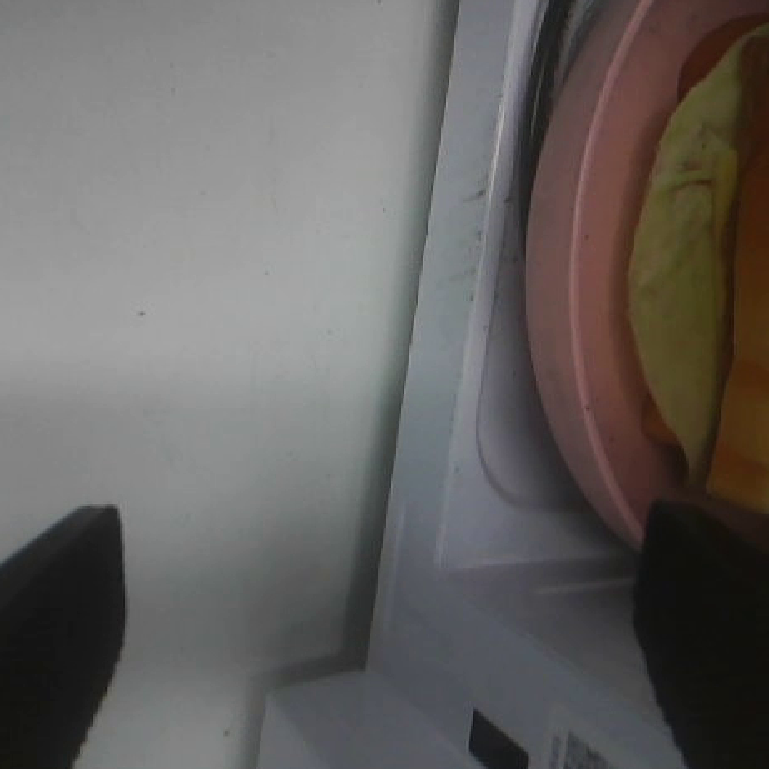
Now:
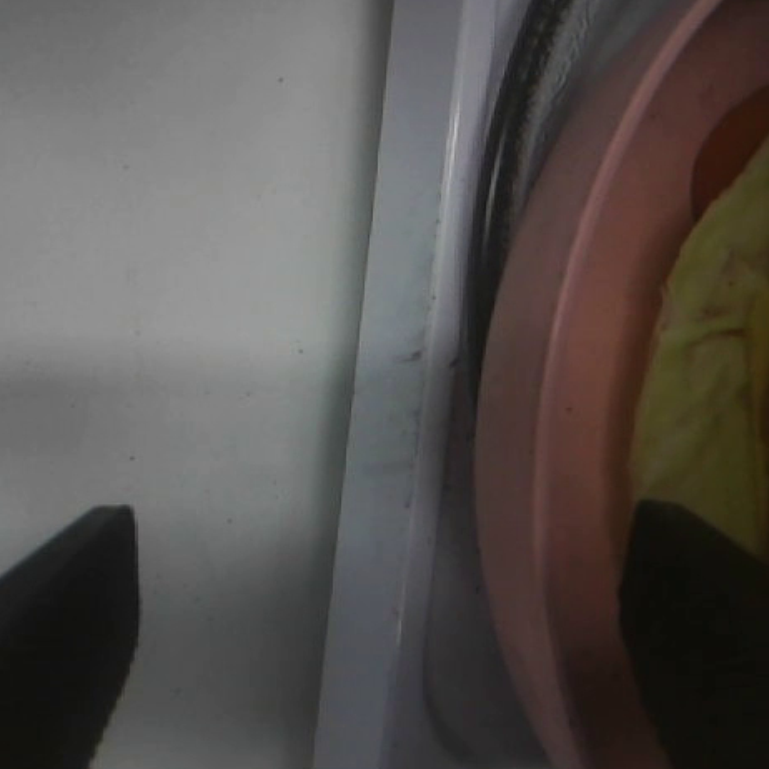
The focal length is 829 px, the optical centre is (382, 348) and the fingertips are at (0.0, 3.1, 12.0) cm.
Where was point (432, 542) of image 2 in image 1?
[487, 329]
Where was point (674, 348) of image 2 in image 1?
[662, 190]
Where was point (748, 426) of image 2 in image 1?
[711, 249]
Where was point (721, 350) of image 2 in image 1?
[694, 194]
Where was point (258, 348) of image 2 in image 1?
[355, 201]
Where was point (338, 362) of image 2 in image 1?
[414, 214]
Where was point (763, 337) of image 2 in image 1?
[723, 184]
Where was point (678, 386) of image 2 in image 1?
[664, 219]
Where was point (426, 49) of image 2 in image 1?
out of view
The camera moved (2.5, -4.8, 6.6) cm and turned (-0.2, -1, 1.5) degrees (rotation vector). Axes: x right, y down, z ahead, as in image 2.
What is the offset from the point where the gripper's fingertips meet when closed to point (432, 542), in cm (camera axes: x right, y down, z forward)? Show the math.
Same point in image 1: (487, 329)
Lens distortion: small
With the camera's turn undone = (487, 329) rotated by (0.2, 1, -1.5) degrees = (501, 323)
Parallax in y = 323 - 542 = -219 px
Pixels from centre = 323 - 348 = -25 px
Depth = (focal length * move down - pixels from centre * move ahead) / parallax = (829 * (-4.8) - (-25) * 6.6) / (-219) = (-3979.2 - (-165)) / (-219) = -3814.2 / (-219) = 17.4 cm
Right of the camera = (x - centre x) * depth / focal length = (432 - 382) * 17.4 / 829 = 1.0 cm
Down from the camera = (y - centre y) * depth / focal length = (542 - 348) * 17.4 / 829 = 4.1 cm
Offset = (right, down, depth) - fingertips = (1.0, 4.1, 17.4) - (0.0, 3.1, 12.0) = (1.0, 1.0, 5.4) cm
Between the fingers? no
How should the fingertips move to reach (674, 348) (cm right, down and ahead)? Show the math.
Same point in image 1: (662, 190)
Lens distortion: small
With the camera's turn undone = (662, 190) rotated by (0.2, 1, -1.5) degrees = (674, 179)
Parallax in y = 179 - 348 = -169 px
Pixels from centre = 179 - 348 = -169 px
Depth = (focal length * move down - pixels from centre * move ahead) / parallax = (829 * (-4.8) - (-169) * 6.6) / (-169) = (-3979.2 - (-1115.4)) / (-169) = -2863.8 / (-169) = 16.9 cm
Right of the camera = (x - centre x) * depth / focal length = (674 - 382) * 16.9 / 829 = 6.0 cm
Down from the camera = (y - centre y) * depth / focal length = (348 - 348) * 16.9 / 829 = 0.0 cm
Offset = (right, down, depth) - fingertips = (6.0, 0.0, 16.9) - (0.0, 3.1, 12.0) = (6.0, -3.1, 4.9) cm
Between the fingers? no
